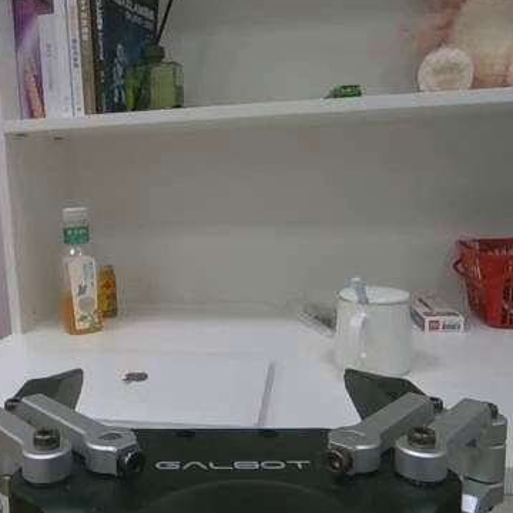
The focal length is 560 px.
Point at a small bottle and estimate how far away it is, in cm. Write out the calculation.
Location: (153, 80)
Edge pixels: (126, 76), (181, 76)
Span in pixels = 181 − 126 = 55 px
Actual span ≈ 9.3 cm
Depth = focal length × actual span ÷ span in pixels = 560 × 9.3 ÷ 55 = 94.7 cm
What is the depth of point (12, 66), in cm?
89.8
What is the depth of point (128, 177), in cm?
107.8
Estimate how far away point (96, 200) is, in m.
1.099
